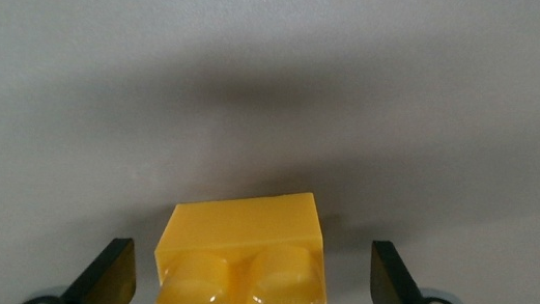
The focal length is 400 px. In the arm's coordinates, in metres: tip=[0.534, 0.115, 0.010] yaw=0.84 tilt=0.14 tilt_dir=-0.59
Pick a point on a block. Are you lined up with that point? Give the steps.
Block: at (240, 256)
Where the gripper would land: (254, 249)
Error right in the image ≈ -0.005 m
Error up in the image ≈ 0.004 m
Image right, in the arm's axes = (cos(yaw), sin(yaw)) = (cos(0.84), sin(0.84)) = (0.667, 0.745)
Image up, in the arm's axes = (-sin(yaw), cos(yaw)) = (-0.745, 0.667)
Move = error right · image right + error up · image up = -0.005 · (0.667, 0.745) + 0.004 · (-0.745, 0.667) = (-0.006, -0.001) m
Goal = tip + move = (0.534, 0.115) + (-0.006, -0.001) = (0.528, 0.114) m
Distance to move = √((-0.006)² + (-0.001)²) = 0.006 m
Lined up (within 0.02 m)? 0.006 < 0.02, so yes
